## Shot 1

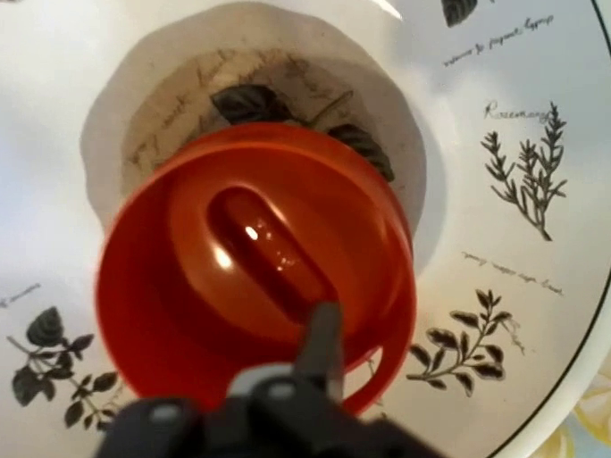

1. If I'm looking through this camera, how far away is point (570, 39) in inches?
around 9.4 in
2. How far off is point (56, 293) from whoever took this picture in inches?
around 12.7 in
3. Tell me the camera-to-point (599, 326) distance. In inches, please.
around 9.9 in
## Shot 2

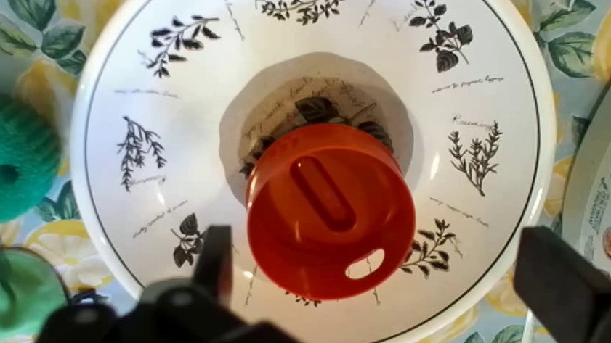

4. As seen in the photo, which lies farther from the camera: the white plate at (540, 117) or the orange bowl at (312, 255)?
the orange bowl
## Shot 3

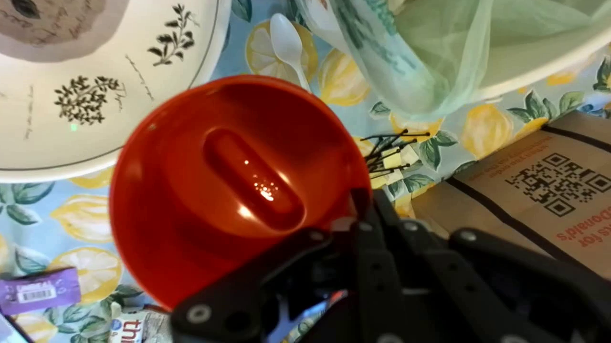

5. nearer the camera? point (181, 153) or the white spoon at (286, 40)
point (181, 153)
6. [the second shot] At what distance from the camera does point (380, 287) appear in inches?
around 17.7 in
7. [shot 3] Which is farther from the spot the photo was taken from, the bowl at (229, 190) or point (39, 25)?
point (39, 25)
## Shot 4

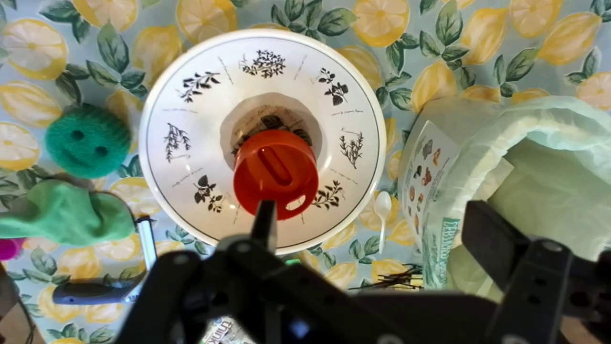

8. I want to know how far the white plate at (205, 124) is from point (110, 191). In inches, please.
around 7.7 in
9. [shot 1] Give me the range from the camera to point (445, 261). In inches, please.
around 12.1 in
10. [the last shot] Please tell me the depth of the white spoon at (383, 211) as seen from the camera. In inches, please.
around 24.0 in
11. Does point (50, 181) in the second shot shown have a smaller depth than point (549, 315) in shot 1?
no
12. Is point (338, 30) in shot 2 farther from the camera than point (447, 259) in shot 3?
yes
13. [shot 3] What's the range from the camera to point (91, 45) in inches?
around 12.4 in
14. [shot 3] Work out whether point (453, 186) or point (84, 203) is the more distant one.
point (453, 186)
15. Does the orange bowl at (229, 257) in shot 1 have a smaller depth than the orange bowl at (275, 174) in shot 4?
yes
